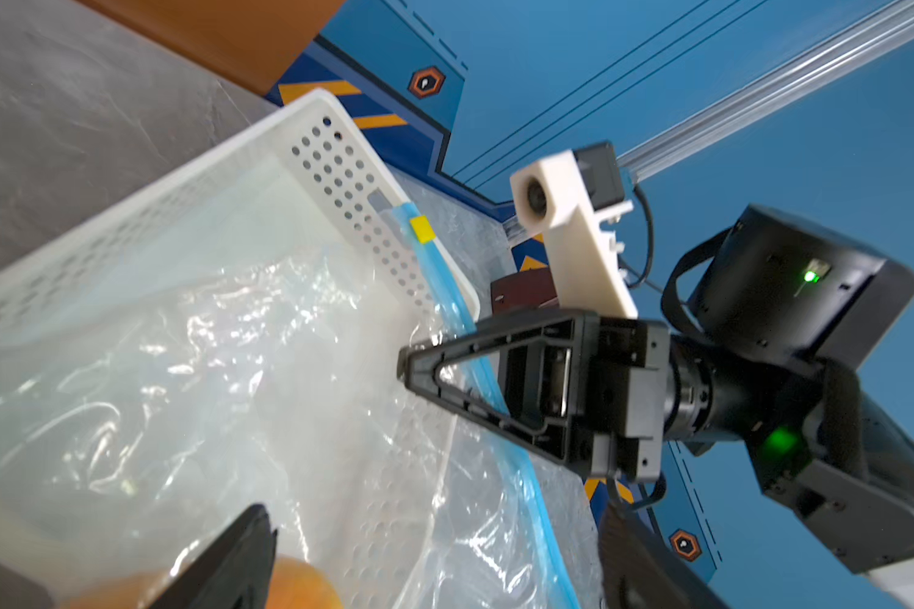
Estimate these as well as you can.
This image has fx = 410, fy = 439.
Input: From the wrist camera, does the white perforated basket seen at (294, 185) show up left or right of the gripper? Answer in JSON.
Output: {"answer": "left"}
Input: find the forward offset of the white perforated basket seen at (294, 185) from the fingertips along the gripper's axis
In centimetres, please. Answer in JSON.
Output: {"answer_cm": 34.2}
